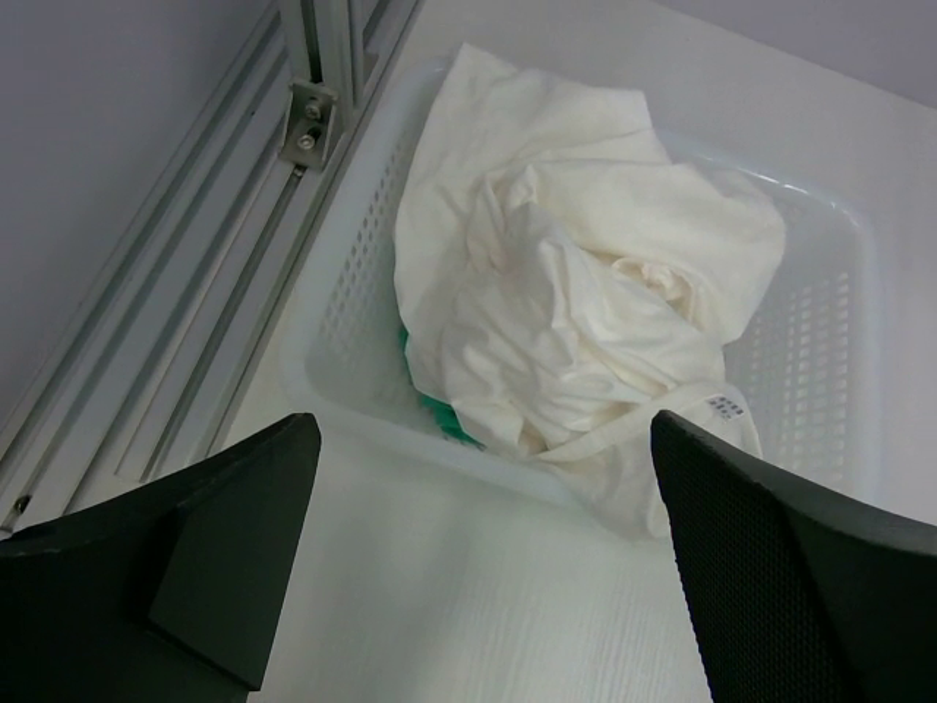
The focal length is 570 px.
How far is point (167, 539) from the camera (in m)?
0.081
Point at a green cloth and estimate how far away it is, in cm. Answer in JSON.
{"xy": [434, 403], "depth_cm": 40.0}
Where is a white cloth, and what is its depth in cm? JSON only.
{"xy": [577, 277], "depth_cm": 27.9}
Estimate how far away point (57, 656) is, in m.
0.064
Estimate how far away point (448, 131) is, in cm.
35.7
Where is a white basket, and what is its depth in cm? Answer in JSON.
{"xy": [801, 365], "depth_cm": 39.6}
